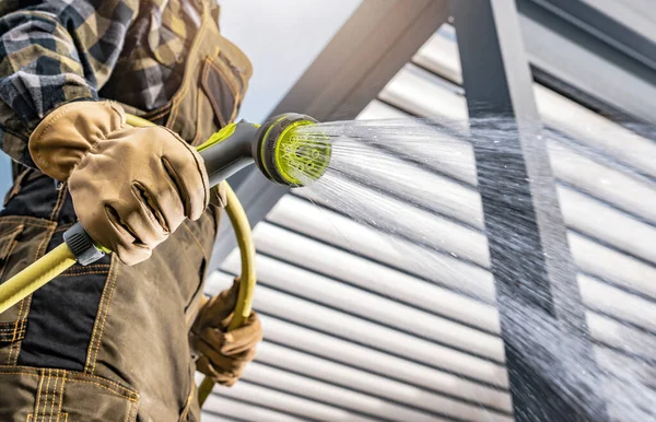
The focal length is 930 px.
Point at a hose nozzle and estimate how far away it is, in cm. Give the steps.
Pixel: (269, 150)
Endpoints: (198, 151), (330, 149)
Span in the image = sqrt((330 - 198)^2 + (151 - 149)^2) = 132 px
Real span: about 12.8 cm
Distance from the camera = focal length * real span / span in the image = 930 * 12.8 / 132 = 90.2 cm
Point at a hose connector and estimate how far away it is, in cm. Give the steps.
Pixel: (82, 245)
Endpoints: (69, 229), (94, 261)
Span in the image = sqrt((94 - 69)^2 + (261 - 229)^2) = 41 px
Real span: about 3.8 cm
Distance from the camera = focal length * real span / span in the image = 930 * 3.8 / 41 = 86.2 cm
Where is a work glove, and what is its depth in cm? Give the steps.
Pixel: (120, 175)
Endpoints: (44, 120), (195, 219)
Span in the image = sqrt((195 - 44)^2 + (219 - 120)^2) = 181 px
Real span: about 17.1 cm
Distance from the camera = focal length * real span / span in the image = 930 * 17.1 / 181 = 87.9 cm
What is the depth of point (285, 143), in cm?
89.6
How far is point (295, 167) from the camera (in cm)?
89.9
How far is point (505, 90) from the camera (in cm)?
118.3
